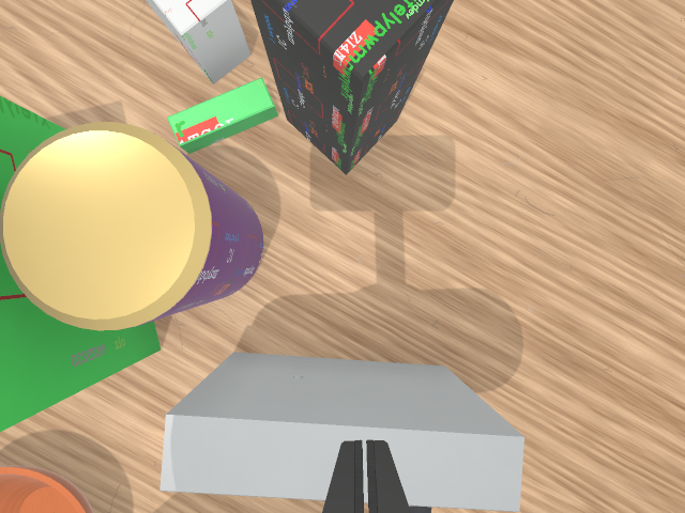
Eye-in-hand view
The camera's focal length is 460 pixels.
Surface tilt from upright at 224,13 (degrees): 0 deg
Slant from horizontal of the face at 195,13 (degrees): 1 deg
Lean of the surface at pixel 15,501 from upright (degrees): 42 deg
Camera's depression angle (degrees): 88 deg
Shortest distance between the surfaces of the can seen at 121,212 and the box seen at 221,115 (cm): 1.9 cm
